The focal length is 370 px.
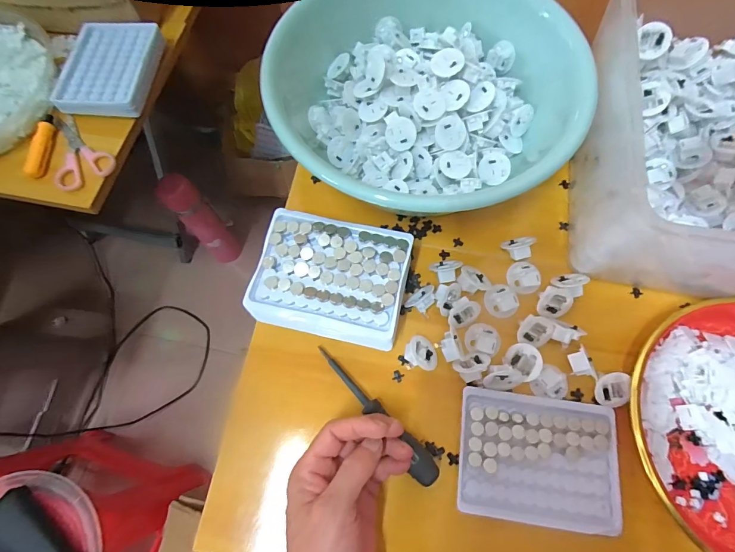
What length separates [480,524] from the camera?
0.309 m

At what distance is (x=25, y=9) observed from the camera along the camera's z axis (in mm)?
410

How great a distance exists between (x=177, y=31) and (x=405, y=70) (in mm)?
305

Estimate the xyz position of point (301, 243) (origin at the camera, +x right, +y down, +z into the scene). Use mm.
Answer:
(-58, -29, 325)

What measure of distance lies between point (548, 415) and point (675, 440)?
0.356 ft

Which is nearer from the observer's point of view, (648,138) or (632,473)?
(632,473)

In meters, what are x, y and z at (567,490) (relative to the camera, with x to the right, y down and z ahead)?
(0.163, 0.175, 0.300)

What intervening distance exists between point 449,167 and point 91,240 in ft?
2.598

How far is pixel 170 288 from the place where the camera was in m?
0.879

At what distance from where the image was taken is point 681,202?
0.365m

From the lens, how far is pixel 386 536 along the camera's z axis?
295mm

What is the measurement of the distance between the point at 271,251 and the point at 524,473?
0.285m

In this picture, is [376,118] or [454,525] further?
[376,118]

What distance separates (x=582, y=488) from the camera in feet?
0.984

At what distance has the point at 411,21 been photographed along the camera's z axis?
1.351ft

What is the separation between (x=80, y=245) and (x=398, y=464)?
2.656ft

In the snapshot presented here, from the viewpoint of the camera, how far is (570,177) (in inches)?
15.70

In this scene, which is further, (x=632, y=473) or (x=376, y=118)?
(x=376, y=118)

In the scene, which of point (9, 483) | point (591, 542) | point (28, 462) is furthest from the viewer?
point (28, 462)

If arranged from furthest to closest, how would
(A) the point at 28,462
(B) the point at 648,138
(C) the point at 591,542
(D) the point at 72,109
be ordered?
(A) the point at 28,462
(D) the point at 72,109
(B) the point at 648,138
(C) the point at 591,542

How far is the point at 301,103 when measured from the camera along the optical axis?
1.361 ft

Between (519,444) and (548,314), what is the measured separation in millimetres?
120

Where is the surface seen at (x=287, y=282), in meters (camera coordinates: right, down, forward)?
(-0.068, 0.005, 0.313)
